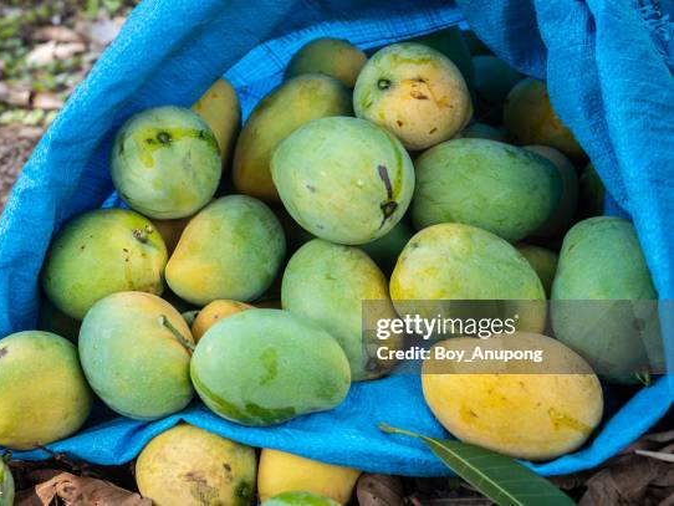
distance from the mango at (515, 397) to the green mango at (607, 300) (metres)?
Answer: 0.098 meters.
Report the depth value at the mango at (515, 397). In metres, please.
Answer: 0.796 meters.
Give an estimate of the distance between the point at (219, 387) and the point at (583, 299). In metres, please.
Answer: 0.242 meters.
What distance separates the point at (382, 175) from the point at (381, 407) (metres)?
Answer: 0.153 meters.
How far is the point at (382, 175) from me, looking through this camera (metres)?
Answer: 0.871 meters.
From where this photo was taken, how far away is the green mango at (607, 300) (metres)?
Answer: 0.839 meters.
